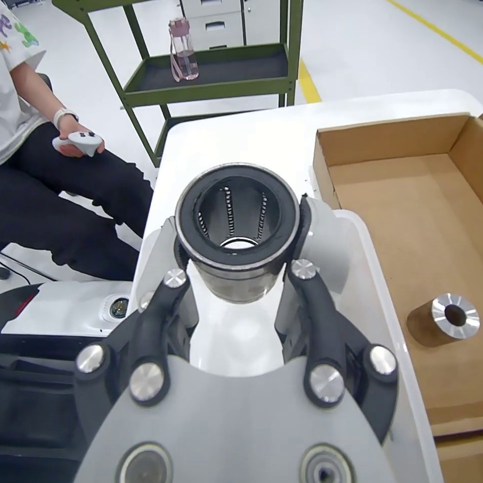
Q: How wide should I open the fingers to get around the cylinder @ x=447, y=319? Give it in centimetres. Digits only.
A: 3.5
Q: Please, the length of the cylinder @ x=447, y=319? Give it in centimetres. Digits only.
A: 5.9
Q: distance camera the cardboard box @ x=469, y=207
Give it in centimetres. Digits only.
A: 29.1
